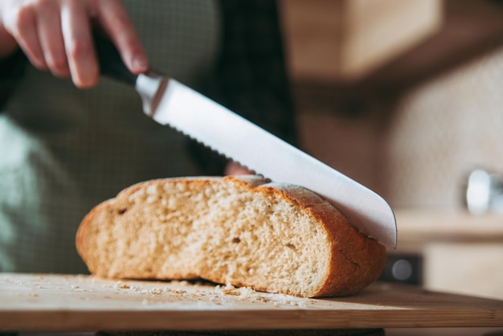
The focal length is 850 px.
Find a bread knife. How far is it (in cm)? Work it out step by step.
Position in the image: (251, 144)
Opposite edges: (96, 52), (395, 228)
Span in pixels = √((395 − 96)² + (228 − 52)²) = 347 px
Real span ≈ 25.2 cm
Depth = focal length × real span / span in pixels = 850 × 25.2 / 347 = 61.7 cm
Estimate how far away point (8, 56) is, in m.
0.711
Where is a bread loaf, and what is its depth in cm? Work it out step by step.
Position in the image: (228, 236)
Opposite edges: (81, 224), (385, 251)
Span in pixels = √((385 − 81)² + (251 − 224)²) = 305 px
Real span ≈ 21.4 cm
Depth = focal length × real span / span in pixels = 850 × 21.4 / 305 = 59.6 cm
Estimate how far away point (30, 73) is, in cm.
77.1
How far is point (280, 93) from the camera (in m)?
0.858
